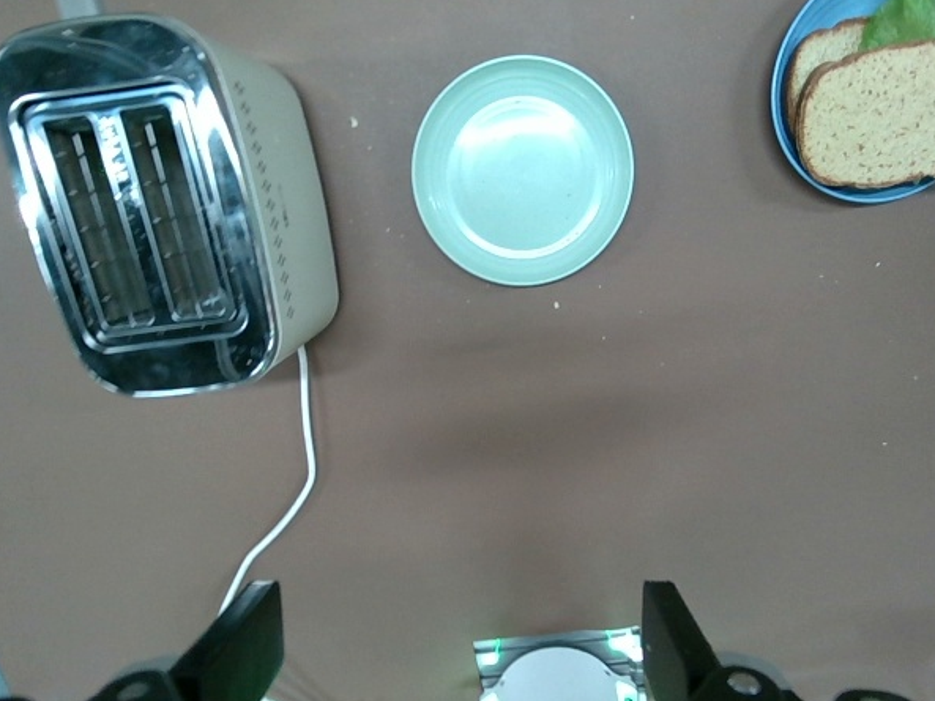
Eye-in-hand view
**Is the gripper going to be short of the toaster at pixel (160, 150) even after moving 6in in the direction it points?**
yes

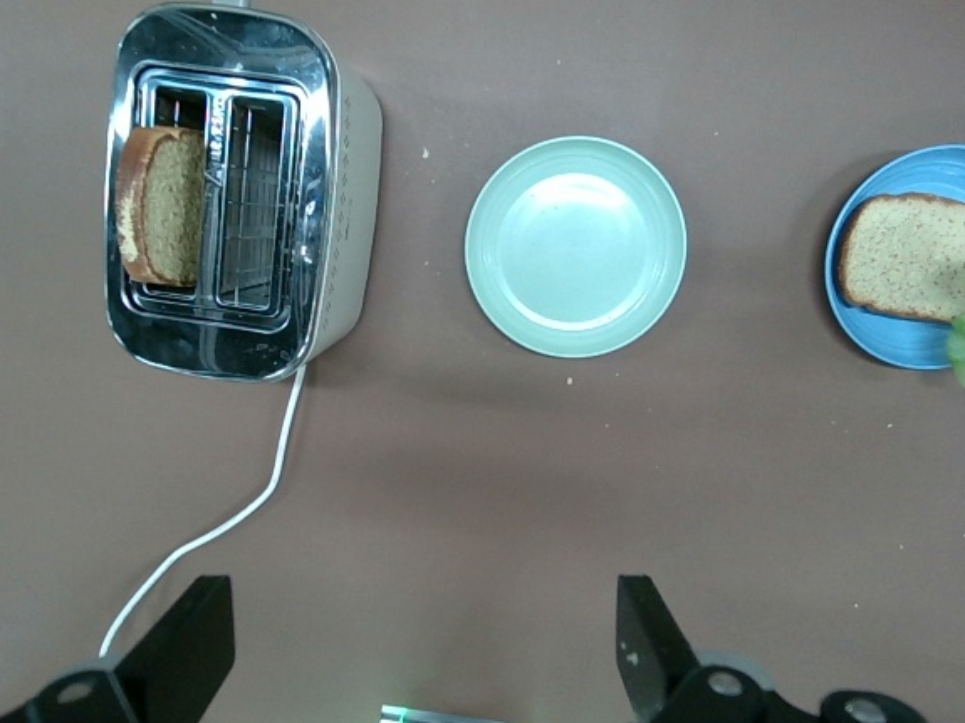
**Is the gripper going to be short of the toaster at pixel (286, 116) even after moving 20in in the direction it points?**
no

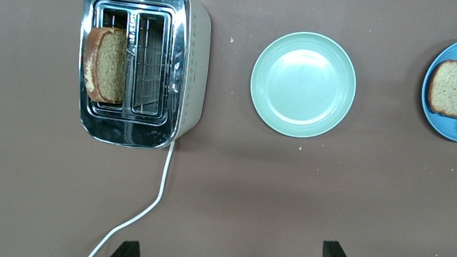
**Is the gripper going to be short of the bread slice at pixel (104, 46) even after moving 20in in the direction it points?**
no

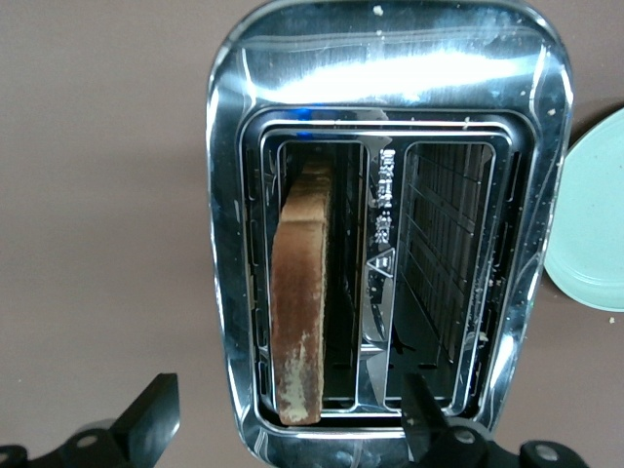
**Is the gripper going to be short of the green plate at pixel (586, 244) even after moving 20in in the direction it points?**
no

